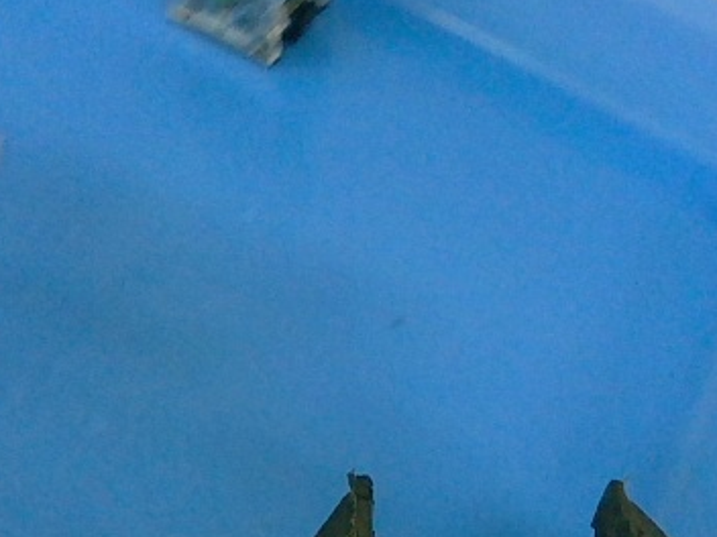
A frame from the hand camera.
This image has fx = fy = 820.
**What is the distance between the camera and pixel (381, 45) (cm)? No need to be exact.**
22 cm.

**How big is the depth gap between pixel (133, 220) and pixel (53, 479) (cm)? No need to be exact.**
3 cm.

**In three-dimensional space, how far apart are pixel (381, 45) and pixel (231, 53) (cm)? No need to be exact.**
4 cm.

